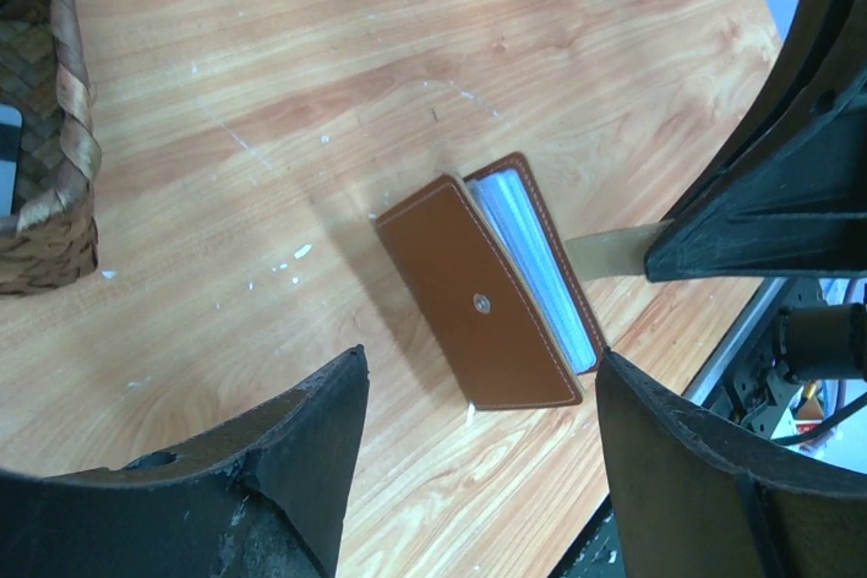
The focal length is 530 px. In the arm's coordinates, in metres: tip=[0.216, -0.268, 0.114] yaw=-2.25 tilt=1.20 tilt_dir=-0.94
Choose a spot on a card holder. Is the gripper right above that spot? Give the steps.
Card holder: at (445, 245)
Going straight down, the gripper lands at: (349, 381)
Offset right in the image ~ 0.021 m
Offset up in the image ~ 0.054 m
Image right, in the arm's axes = (cos(yaw), sin(yaw)) = (cos(-2.25), sin(-2.25)) = (-0.628, -0.778)
Image up, in the arm's axes = (-sin(yaw), cos(yaw)) = (0.778, -0.628)
Move = offset right * image right + offset up * image up = 0.021 * (-0.628, -0.778) + 0.054 * (0.778, -0.628) = (0.029, -0.050) m
Target = tip + move = (0.216, -0.268) + (0.029, -0.050) = (0.245, -0.318) m
Length of the move = sqrt(0.029**2 + (-0.050)**2) = 0.058 m
Lined up (within 0.02 m)? 0.058 >= 0.02, so no
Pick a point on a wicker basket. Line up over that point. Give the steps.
Wicker basket: at (30, 250)
Going straight down, the gripper lands at: (349, 381)
Offset right in the image ~ -0.107 m
Offset up in the image ~ 0.023 m
Image right, in the arm's axes = (cos(yaw), sin(yaw)) = (cos(-2.25), sin(-2.25)) = (-0.628, -0.778)
Image up, in the arm's axes = (-sin(yaw), cos(yaw)) = (0.778, -0.628)
Move = offset right * image right + offset up * image up = -0.107 * (-0.628, -0.778) + 0.023 * (0.778, -0.628) = (0.085, 0.069) m
Target = tip + move = (0.216, -0.268) + (0.085, 0.069) = (0.301, -0.199) m
Length of the move = sqrt(0.085**2 + 0.069**2) = 0.109 m
Lined up before moving (within 0.02 m)? 0.109 >= 0.02, so no
